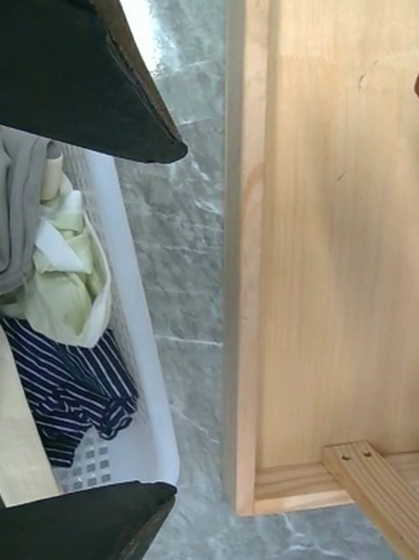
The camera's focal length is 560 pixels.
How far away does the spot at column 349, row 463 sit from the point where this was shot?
about 48.1 centimetres
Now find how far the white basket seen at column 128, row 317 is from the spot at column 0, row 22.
about 25.5 centimetres
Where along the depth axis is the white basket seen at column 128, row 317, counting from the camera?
about 33.9 centimetres
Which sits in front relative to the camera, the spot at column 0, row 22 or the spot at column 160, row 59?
the spot at column 0, row 22
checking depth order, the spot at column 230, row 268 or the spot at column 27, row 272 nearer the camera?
the spot at column 27, row 272
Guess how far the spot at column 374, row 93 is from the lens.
about 43.7 centimetres
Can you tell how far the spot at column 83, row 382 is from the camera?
about 38.9 centimetres
